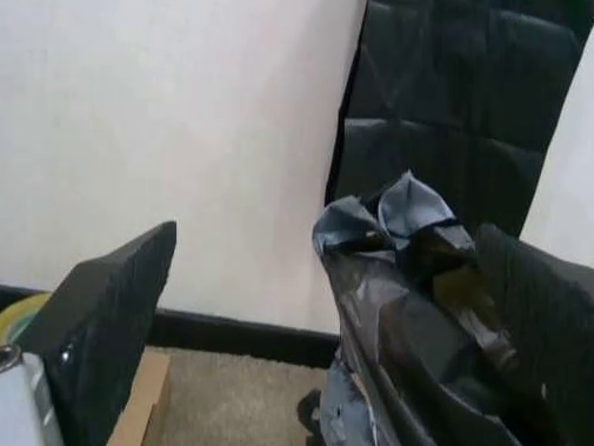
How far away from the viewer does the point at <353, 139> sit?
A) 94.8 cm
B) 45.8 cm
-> B
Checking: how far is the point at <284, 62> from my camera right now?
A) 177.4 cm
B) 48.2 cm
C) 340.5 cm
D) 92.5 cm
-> B
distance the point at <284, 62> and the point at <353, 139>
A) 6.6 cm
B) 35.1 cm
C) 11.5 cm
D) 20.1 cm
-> C
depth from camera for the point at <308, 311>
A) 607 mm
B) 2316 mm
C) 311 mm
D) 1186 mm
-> A
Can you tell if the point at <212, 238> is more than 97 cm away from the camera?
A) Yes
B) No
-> B
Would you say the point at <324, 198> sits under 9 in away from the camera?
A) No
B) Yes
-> A
